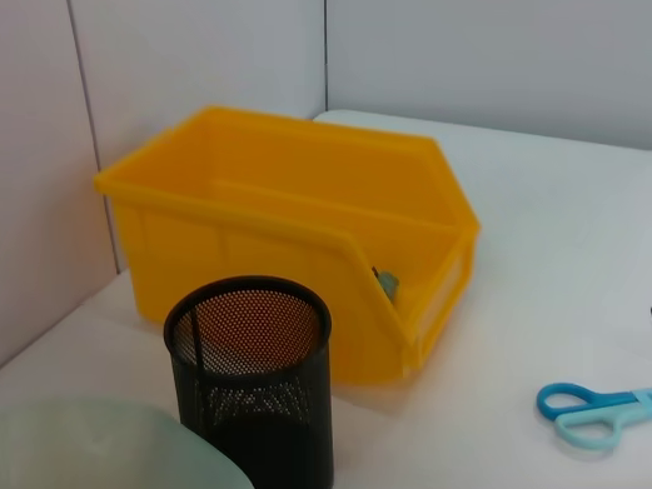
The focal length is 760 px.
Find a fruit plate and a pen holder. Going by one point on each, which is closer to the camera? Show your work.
Fruit plate: pixel (65, 454), depth ≈ 39.5 cm
Pen holder: pixel (252, 393), depth ≈ 34.7 cm
Depths: 34.7 < 39.5
Closer: pen holder
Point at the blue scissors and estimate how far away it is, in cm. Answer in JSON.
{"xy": [590, 410], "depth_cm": 43.5}
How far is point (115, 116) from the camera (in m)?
0.581
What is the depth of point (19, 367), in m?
0.520
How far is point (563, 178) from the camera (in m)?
0.698
